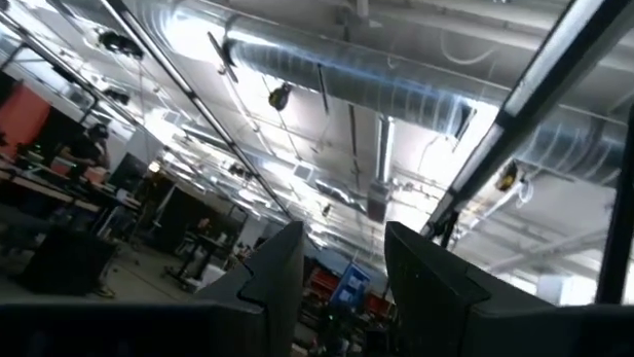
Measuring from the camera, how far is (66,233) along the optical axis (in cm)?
339.0

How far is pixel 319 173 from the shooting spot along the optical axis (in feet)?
16.849

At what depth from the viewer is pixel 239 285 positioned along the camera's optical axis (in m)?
0.065

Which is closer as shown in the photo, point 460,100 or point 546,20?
point 546,20

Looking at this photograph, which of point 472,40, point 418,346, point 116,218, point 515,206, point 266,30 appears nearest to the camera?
point 418,346

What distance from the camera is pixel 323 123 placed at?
12.318ft

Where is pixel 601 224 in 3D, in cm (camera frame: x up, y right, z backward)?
(-43.0, 264.5, -304.6)

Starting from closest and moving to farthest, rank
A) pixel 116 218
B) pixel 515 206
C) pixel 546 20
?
pixel 546 20 → pixel 515 206 → pixel 116 218

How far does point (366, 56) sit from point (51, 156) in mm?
3603

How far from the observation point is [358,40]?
2.379 m

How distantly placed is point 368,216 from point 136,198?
3480mm

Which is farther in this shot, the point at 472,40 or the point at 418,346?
the point at 472,40

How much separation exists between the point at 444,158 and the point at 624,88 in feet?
5.379

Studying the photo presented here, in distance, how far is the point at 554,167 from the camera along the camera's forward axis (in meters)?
2.076

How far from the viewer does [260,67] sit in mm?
2605

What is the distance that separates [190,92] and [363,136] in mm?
2197

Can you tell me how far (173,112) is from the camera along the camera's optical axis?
5125mm

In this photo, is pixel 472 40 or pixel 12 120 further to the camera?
pixel 12 120

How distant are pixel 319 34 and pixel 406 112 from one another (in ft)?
2.927

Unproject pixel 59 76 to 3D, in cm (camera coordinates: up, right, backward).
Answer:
(129.3, -327.7, -420.3)

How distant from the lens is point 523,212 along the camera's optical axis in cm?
346.6

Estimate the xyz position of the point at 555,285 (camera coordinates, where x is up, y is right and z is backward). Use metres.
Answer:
(-1.264, 2.821, -3.882)

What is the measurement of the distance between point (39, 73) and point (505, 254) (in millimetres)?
6236
